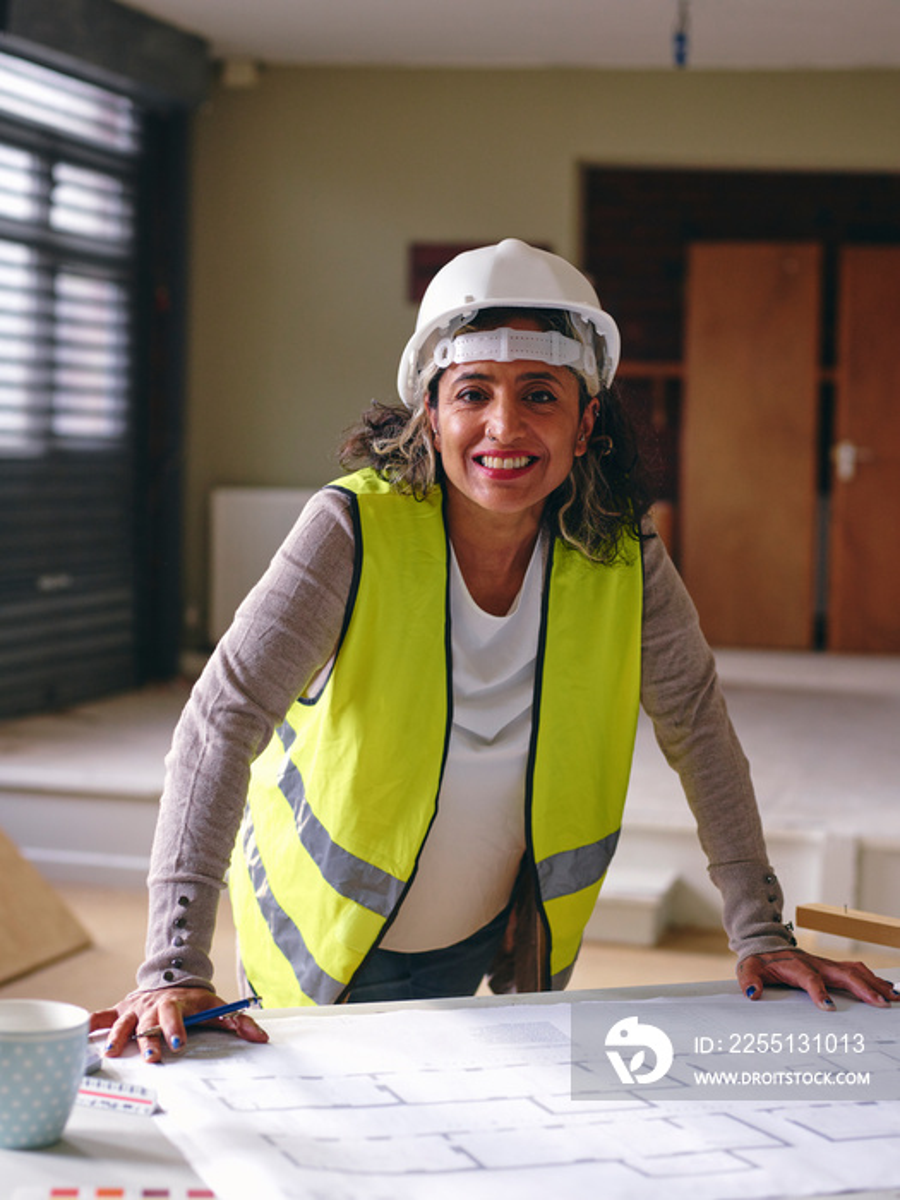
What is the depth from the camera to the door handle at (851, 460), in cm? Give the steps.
Edge pixels: (845, 439), (845, 483)
Real span parallel to the image plane ≈ 22.1 cm
Apparent span = 483 - 439 = 44 px
Focal length ≈ 1440 px
Distance = focal length · real span / apparent span = 1440 · 22.1 / 44 = 723.3 cm
